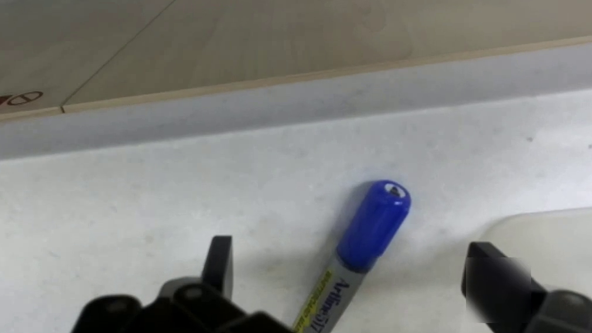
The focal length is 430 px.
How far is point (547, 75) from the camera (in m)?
0.166
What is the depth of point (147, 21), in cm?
44.9
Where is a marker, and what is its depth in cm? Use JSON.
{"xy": [385, 204], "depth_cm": 16.6}
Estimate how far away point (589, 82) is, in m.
0.156
